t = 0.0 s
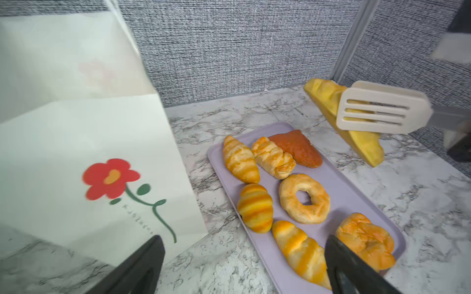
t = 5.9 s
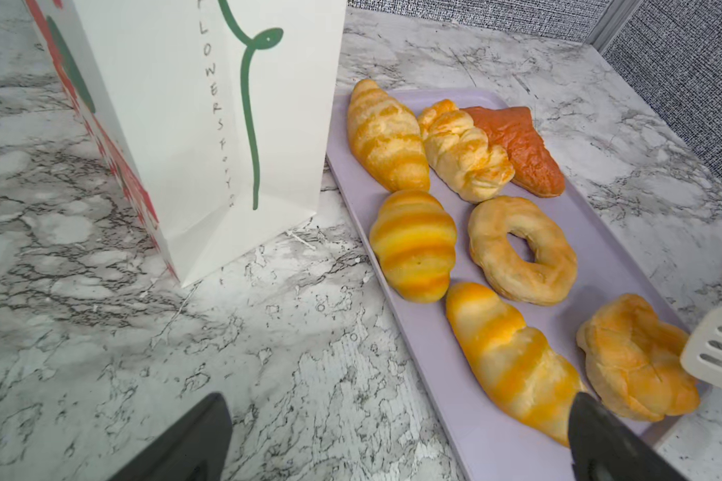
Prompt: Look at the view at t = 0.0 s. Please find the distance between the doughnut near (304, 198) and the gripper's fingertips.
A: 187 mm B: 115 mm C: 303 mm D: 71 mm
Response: C

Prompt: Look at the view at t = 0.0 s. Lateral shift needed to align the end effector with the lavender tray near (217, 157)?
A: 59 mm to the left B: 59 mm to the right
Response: A

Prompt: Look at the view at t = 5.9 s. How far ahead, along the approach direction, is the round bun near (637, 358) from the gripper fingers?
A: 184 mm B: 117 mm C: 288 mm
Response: B

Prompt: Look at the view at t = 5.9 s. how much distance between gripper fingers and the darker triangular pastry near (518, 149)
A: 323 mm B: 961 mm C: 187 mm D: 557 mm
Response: A

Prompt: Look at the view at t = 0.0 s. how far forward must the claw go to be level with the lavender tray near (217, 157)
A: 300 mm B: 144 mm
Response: A

